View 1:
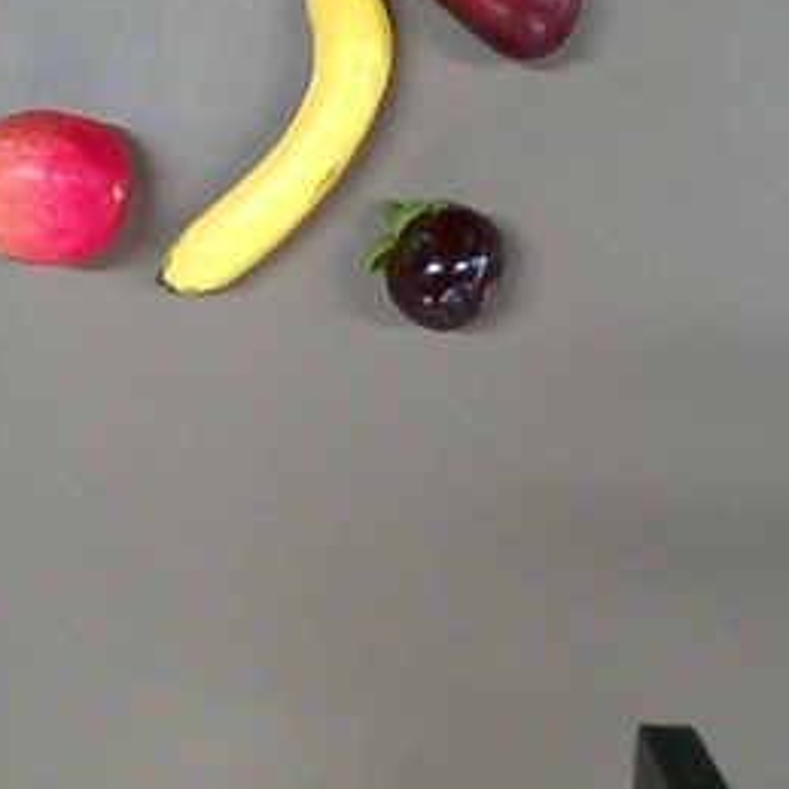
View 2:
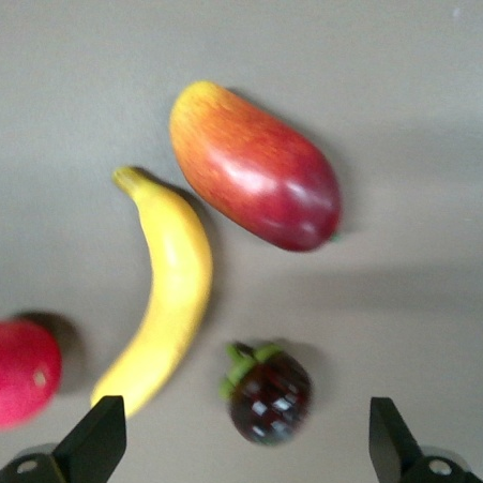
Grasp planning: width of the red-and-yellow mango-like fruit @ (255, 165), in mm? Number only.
63
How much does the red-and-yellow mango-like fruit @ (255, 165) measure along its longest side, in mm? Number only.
115
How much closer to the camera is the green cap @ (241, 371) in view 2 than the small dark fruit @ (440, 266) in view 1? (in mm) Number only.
275
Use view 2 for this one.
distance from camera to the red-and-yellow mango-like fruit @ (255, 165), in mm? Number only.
223
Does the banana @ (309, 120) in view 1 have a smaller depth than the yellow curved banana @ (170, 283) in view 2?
no
